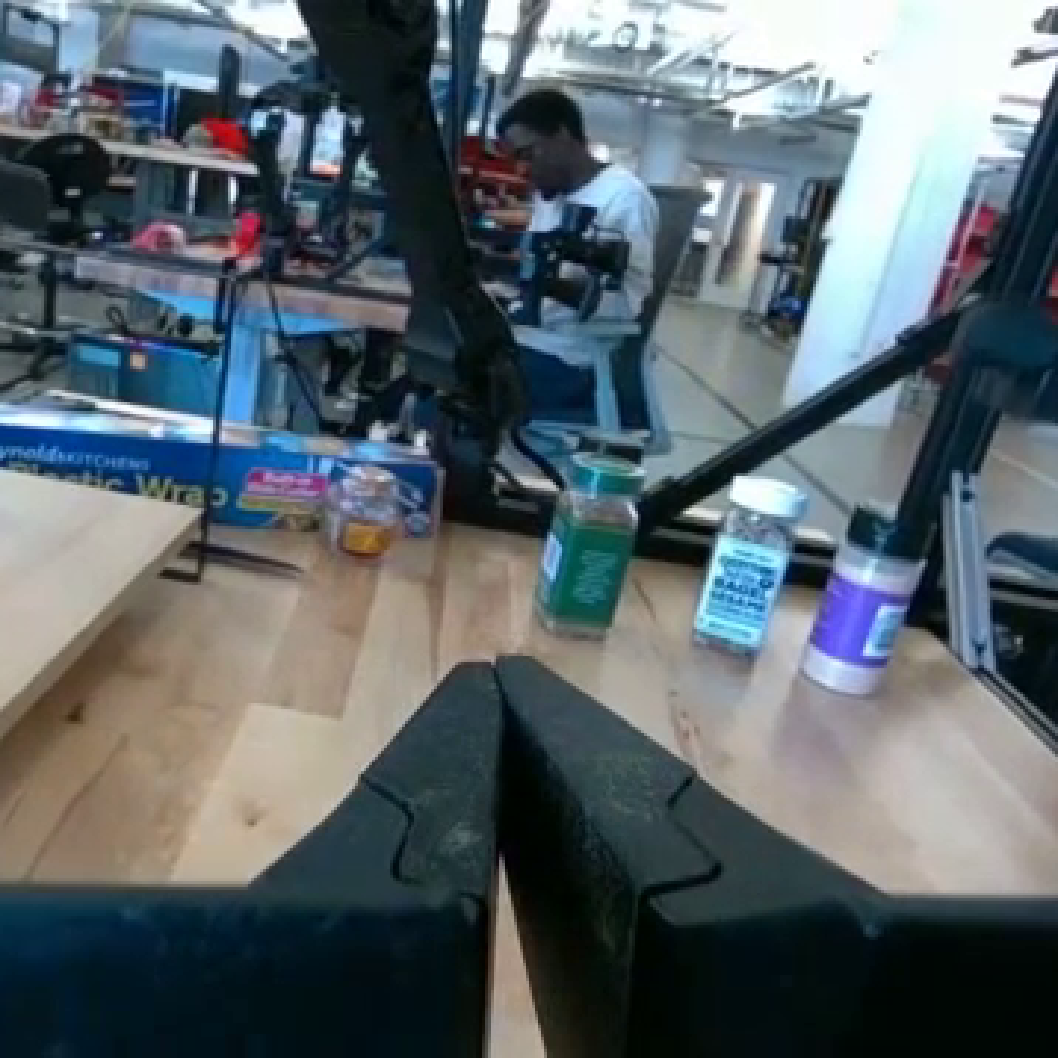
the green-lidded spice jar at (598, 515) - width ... 4.9 centimeters
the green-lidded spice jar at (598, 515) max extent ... 11.1 centimeters
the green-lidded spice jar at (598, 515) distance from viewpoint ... 56.9 centimeters
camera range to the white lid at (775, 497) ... 58.0 centimeters
